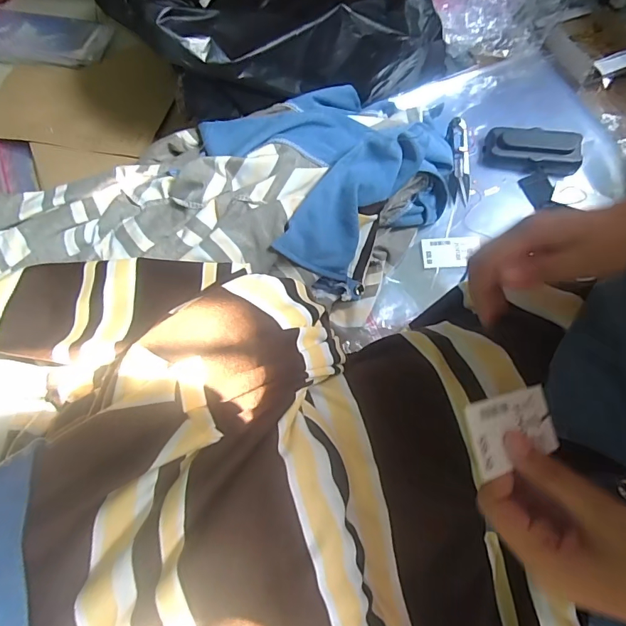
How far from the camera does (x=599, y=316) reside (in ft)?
0.963

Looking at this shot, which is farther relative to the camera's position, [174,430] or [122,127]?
[122,127]

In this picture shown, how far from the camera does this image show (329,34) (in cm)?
42.9

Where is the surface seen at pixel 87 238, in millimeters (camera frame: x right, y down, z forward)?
(-240, -80, 444)

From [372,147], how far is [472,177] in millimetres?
163

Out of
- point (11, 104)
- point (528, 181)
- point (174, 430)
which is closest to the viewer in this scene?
point (174, 430)

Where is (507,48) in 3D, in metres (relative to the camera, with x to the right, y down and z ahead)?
(0.254, -0.347, 0.527)

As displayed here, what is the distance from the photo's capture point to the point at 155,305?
396mm

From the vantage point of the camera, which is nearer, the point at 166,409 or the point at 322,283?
the point at 166,409

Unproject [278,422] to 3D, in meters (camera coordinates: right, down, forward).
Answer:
(-0.020, 0.063, 0.253)

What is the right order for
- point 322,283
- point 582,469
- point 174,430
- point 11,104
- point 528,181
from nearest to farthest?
point 174,430 → point 582,469 → point 322,283 → point 528,181 → point 11,104

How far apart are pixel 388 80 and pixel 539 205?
23.9 centimetres

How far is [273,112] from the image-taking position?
449 millimetres

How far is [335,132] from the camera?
45.4 cm

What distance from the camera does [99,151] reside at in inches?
21.12

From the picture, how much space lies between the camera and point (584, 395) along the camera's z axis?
28.8cm

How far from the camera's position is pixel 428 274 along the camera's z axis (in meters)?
0.476

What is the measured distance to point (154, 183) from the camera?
430 millimetres

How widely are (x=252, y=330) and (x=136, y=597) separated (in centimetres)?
14.7

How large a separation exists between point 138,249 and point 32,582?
27.5 centimetres

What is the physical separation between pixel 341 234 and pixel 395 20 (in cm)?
26.5

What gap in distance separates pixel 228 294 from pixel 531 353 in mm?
225

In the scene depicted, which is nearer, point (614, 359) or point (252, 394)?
point (252, 394)
